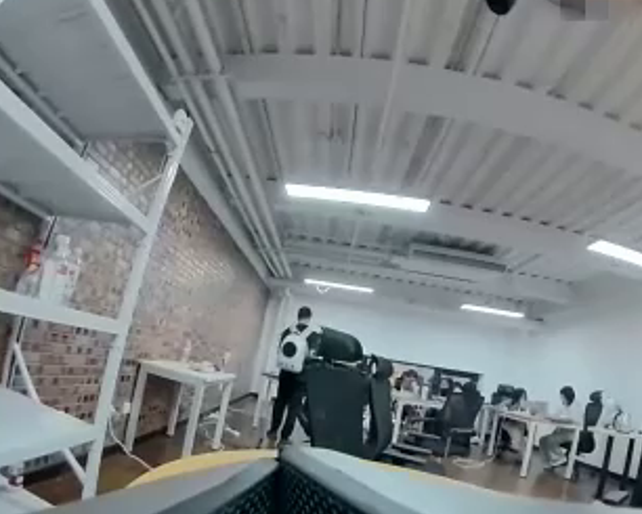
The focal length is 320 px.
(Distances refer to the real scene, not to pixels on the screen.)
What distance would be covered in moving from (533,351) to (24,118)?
5419 millimetres

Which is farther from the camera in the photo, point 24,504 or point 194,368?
point 194,368

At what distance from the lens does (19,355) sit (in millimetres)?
935

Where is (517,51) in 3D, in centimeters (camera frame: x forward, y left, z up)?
(162.7, -116.7, 123.0)

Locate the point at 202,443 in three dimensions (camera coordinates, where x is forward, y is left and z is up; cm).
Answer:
(236.5, 102.9, -165.0)

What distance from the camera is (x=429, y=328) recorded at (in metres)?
4.422

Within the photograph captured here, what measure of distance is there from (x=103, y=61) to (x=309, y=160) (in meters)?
2.245

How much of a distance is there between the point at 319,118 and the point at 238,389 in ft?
12.461

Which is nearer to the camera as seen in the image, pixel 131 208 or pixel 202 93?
pixel 131 208

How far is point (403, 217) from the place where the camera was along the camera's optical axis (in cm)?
327.4

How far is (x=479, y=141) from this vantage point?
2.396 metres

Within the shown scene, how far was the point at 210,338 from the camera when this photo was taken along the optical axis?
324.2cm

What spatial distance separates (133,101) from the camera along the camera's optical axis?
0.997 m

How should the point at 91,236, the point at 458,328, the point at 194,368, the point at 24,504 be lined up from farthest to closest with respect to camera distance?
the point at 458,328
the point at 194,368
the point at 91,236
the point at 24,504

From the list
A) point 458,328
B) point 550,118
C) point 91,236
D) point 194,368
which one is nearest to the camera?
point 91,236

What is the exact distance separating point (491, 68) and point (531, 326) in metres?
3.829

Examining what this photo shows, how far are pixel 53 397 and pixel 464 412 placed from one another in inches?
136.67

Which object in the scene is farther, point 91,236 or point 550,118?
point 550,118

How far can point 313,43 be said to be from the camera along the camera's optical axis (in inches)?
72.00

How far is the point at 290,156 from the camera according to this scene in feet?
9.698

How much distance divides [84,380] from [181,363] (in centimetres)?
101.1

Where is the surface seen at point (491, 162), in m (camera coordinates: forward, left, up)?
(2.573, -1.447, 0.820)

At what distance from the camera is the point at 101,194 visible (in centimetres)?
82.4
